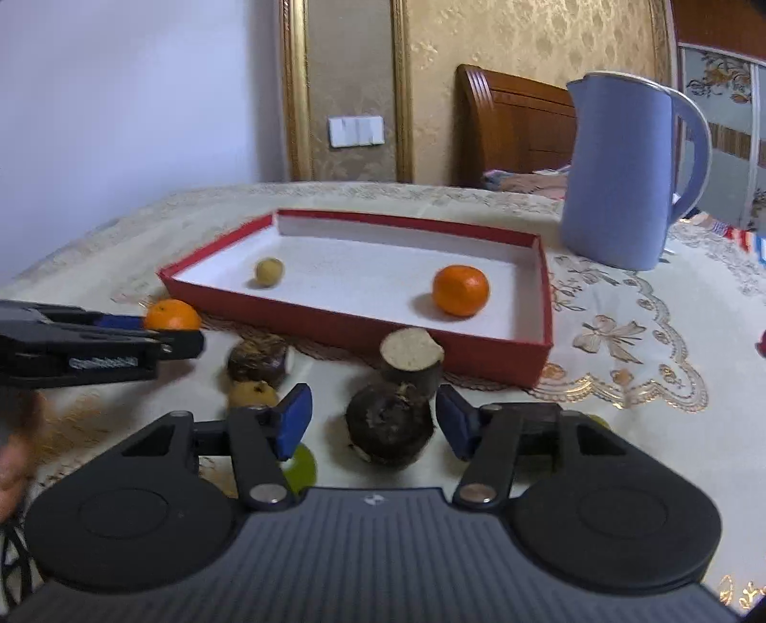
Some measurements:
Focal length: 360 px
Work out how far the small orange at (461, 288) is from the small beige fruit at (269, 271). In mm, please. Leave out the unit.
169
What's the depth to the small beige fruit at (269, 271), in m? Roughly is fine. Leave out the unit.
0.31
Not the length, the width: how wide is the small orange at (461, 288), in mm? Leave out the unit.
43
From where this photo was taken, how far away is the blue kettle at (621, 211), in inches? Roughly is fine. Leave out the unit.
13
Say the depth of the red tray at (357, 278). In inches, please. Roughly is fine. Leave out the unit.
13
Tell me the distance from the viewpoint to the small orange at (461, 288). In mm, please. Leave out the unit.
254
